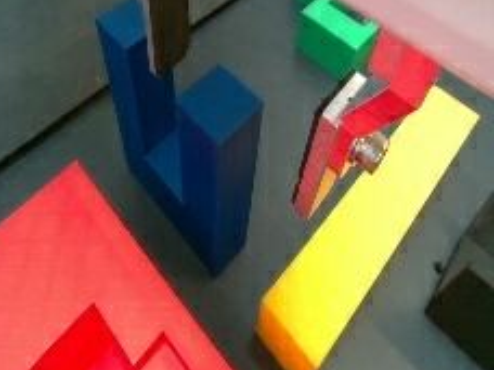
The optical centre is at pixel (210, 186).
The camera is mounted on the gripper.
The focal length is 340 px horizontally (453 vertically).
Relative to the camera, what is the 3D location of the long yellow bar? Give three values in cm along the axes x right, y down, z forward.
Answer:
(5.5, 4.6, 18.2)
